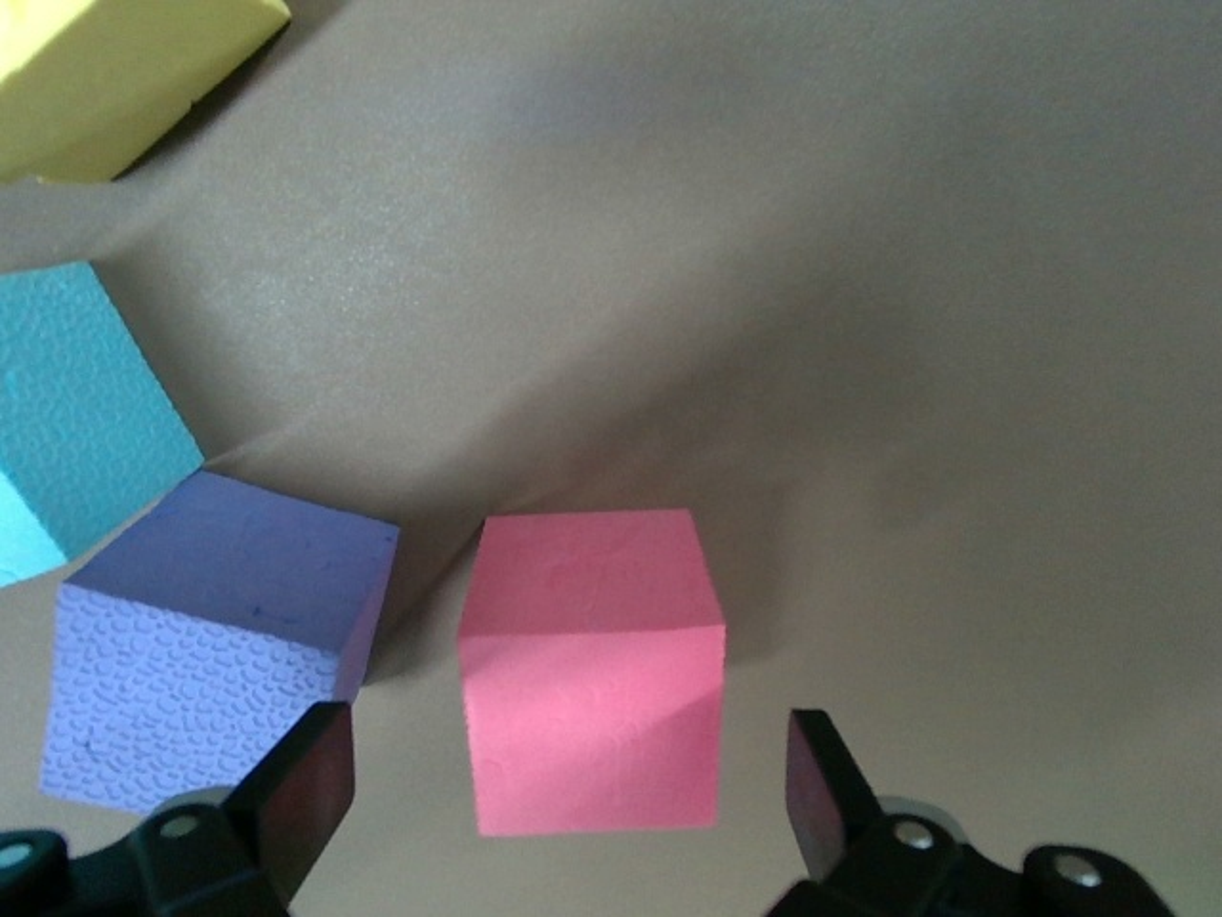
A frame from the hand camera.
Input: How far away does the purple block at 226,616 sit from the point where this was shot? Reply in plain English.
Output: The camera sees the purple block at 226,616 at a depth of 15.9 centimetres.
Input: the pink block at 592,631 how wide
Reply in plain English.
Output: The pink block at 592,631 is approximately 5.8 centimetres in width.
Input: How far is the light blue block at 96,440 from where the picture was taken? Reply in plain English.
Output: Relative to the camera, the light blue block at 96,440 sits at a depth of 17.0 centimetres.
